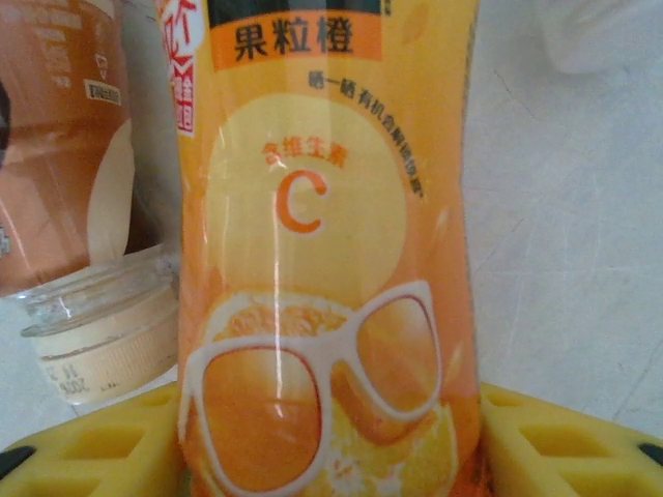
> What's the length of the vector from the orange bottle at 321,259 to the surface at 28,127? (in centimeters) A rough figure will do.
6 cm
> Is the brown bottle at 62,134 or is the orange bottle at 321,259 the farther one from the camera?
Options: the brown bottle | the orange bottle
the brown bottle
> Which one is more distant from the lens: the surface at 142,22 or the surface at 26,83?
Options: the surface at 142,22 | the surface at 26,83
the surface at 142,22
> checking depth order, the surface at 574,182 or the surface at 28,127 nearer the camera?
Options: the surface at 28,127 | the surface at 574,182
the surface at 28,127
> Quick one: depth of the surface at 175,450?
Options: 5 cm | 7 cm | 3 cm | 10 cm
7 cm
